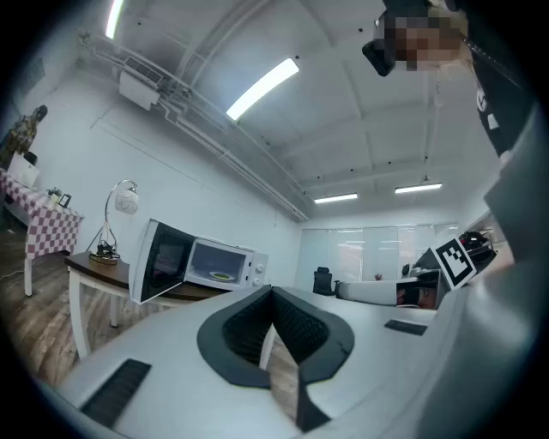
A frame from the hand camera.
microwave pixel - (224, 266)
distance from camera to the point at (219, 221) - 2.73 metres
the point at (288, 141)–the point at (362, 142) distance - 1.79 metres
